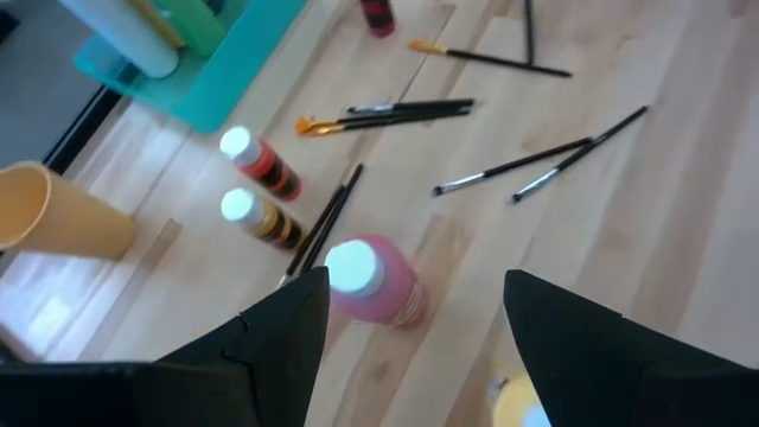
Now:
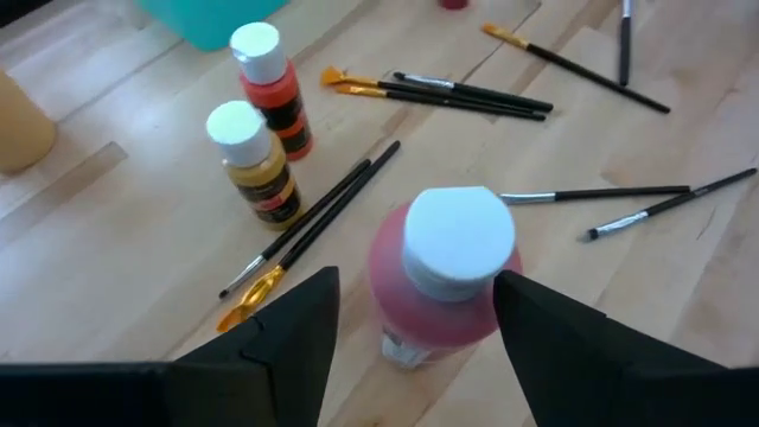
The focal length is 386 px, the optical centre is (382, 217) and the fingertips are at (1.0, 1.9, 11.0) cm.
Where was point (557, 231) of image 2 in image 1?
[490, 202]
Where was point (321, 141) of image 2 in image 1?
[307, 179]
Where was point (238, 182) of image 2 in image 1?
[253, 235]
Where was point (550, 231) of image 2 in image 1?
[485, 203]
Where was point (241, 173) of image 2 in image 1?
[252, 231]
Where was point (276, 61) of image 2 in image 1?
[253, 149]
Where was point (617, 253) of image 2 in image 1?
[539, 206]
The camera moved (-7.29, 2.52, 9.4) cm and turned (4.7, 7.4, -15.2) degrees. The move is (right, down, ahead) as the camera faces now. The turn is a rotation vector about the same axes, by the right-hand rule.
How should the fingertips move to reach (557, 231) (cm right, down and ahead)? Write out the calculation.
Same point in image 1: (490, 202)
Lens distortion: small
With the camera's turn undone = (490, 202) rotated by (-4.7, -7.4, 15.2) degrees = (435, 255)
Shift in x = 435 − 557 = -122 px
Pixels from centre = 435 − 382 = 53 px
Depth = (focal length × move right − pixels from centre × move ahead) / shift = (386 × (-7.29) − 53 × 9.4) / (-122) = (-2813.94 − 498.2) / (-122) = -3312.14 / (-122) = 27.1 cm
Right of the camera = (x − centre x) × depth / focal length = (557 − 382) × 27.1 / 386 = 12.3 cm
Down from the camera = (y − centre y) × depth / focal length = (231 − 217) × 27.1 / 386 = 1.0 cm
Offset = (right, down, depth) − fingertips = (12.3, 1.0, 27.1) − (1.0, 1.9, 11.0) = (11.3, -0.9, 16.1) cm
Between the fingers? no
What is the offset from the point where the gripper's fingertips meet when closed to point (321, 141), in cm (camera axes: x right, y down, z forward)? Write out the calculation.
Same point in image 1: (307, 179)
Lens distortion: small
With the camera's turn undone = (307, 179) rotated by (-4.7, -7.4, 15.2) degrees = (264, 184)
Shift in x = 264 − 321 = -57 px
Pixels from centre = 264 − 382 = -118 px
Depth = (focal length × move right − pixels from centre × move ahead) / shift = (386 × (-7.29) − (-118) × 9.4) / (-57) = (-2813.94 − (-1109.2)) / (-57) = -1704.74 / (-57) = 29.9 cm
Right of the camera = (x − centre x) × depth / focal length = (321 − 382) × 29.9 / 386 = -4.7 cm
Down from the camera = (y − centre y) × depth / focal length = (141 − 217) × 29.9 / 386 = -5.9 cm
Offset = (right, down, depth) − fingertips = (-4.7, -5.9, 29.9) − (1.0, 1.9, 11.0) = (-5.7, -7.8, 18.9) cm
Between the fingers? no
